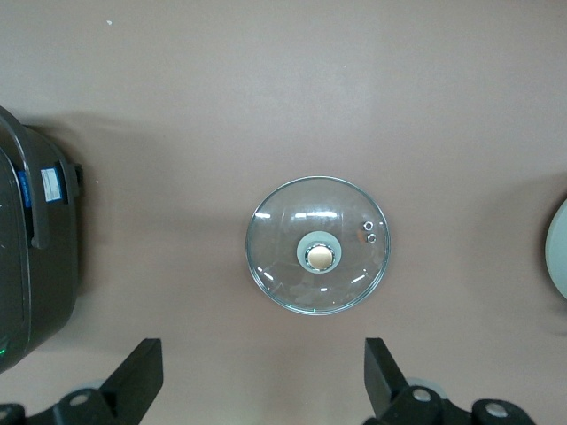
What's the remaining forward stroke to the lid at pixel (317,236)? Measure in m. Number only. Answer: 0.400
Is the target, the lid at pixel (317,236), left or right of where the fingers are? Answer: right
